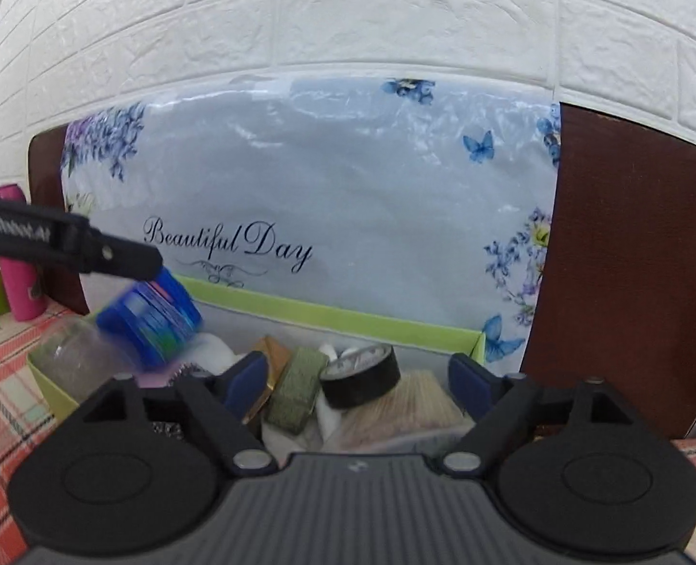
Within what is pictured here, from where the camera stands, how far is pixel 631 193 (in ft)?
0.541

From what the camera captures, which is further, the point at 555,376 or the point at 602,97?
the point at 555,376

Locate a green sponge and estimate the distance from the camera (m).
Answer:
(296, 388), 0.191 m

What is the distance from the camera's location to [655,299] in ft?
0.586

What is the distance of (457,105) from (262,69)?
14.8 cm

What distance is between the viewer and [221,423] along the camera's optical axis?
70mm

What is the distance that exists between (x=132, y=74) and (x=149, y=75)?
0.095ft

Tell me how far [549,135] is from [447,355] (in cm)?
15.5

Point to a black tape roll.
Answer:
(361, 375)

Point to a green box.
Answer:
[335, 316]

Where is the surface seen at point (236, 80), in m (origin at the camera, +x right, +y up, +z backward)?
(-0.086, 0.152, -0.230)

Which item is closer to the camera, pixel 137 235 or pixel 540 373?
pixel 540 373

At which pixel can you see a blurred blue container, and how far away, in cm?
(150, 318), 21.5 cm

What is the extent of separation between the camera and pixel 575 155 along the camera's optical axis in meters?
0.171

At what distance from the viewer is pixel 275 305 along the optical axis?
0.264 meters

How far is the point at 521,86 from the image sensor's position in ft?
0.596

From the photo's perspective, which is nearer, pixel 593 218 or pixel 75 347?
pixel 593 218

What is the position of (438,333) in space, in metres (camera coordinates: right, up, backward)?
(0.059, -0.034, -0.230)

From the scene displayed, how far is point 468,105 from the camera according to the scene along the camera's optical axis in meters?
0.181

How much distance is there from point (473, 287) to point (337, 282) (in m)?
0.092

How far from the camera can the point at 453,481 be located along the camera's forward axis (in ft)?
0.173
